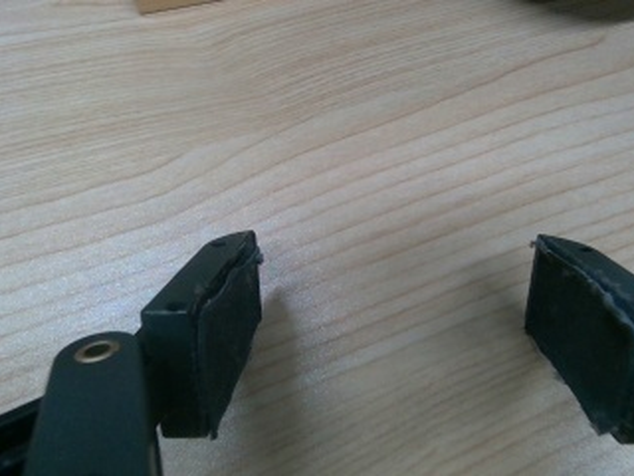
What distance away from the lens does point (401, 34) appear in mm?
161

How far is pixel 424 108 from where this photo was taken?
142 mm

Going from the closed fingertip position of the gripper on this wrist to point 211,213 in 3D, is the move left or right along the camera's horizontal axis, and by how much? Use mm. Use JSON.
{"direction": "left", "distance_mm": 49}

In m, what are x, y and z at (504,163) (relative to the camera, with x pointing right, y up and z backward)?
(0.058, 0.023, -0.129)

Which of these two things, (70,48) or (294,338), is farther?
(70,48)

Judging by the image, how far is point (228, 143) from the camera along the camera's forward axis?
0.454ft

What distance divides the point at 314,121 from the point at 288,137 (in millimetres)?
11

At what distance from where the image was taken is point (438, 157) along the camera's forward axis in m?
0.131

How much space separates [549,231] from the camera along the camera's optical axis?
117 mm

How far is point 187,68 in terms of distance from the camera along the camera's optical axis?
157mm

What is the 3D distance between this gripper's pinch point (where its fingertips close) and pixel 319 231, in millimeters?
22

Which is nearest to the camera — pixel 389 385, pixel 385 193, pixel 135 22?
pixel 389 385

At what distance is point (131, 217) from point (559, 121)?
137 millimetres

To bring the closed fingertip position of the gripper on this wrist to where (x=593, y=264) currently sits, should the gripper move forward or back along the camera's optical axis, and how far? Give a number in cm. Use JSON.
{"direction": "back", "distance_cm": 3.9}

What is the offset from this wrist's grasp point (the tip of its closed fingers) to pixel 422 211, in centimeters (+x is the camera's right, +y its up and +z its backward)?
(1.2, 1.5, -1.0)

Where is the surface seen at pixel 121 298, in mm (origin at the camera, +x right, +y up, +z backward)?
(-50, -16, -115)

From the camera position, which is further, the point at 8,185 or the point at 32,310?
the point at 8,185

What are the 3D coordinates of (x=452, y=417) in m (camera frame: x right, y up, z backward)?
(0.031, -0.041, -0.095)

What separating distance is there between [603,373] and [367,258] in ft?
0.203

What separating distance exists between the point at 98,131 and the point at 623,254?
0.534ft

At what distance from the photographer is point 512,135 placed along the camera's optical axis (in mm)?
134

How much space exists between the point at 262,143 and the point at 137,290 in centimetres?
5.7

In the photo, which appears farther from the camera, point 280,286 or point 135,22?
point 135,22

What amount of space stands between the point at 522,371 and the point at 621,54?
13.0 cm

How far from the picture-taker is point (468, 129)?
0.447 ft

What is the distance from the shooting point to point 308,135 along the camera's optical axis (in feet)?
0.454

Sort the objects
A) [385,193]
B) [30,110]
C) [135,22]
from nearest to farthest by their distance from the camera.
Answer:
[385,193] < [30,110] < [135,22]
